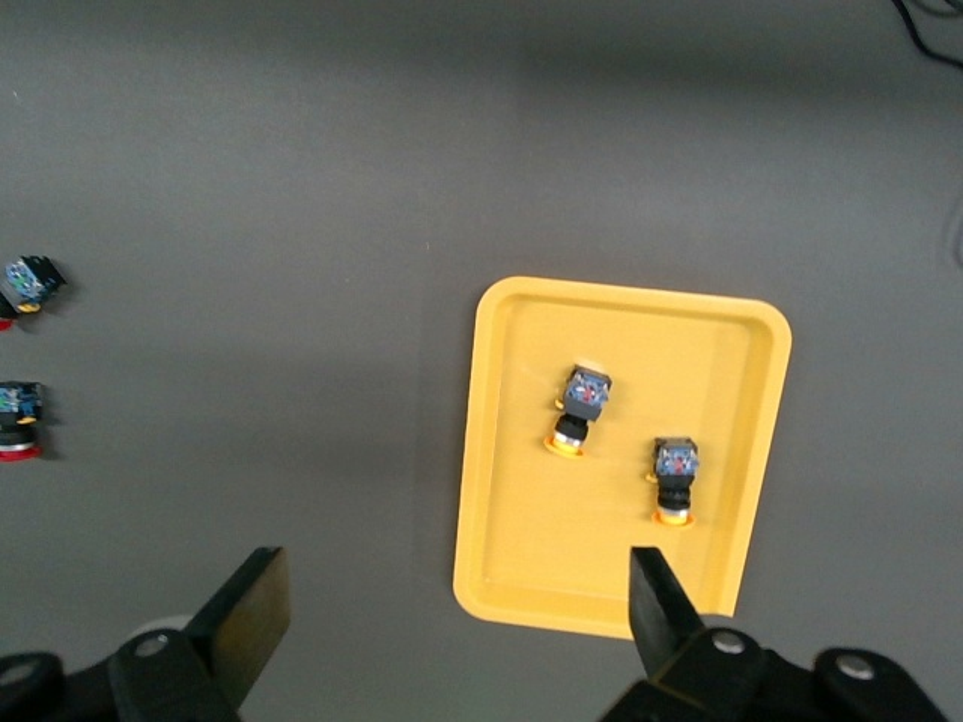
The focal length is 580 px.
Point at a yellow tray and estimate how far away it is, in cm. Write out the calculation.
Position in the image: (549, 525)
Endpoints: (465, 445), (762, 476)
Apparent size = √((762 - 465)² + (476 - 445)²) = 299 px
True size ≈ 26.7 cm
Distance from the camera = focal length × true size / apparent size = 580 × 26.7 / 299 = 51.8 cm
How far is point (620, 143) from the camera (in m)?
0.490
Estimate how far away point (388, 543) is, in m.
0.594
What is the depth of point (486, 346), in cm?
50.5
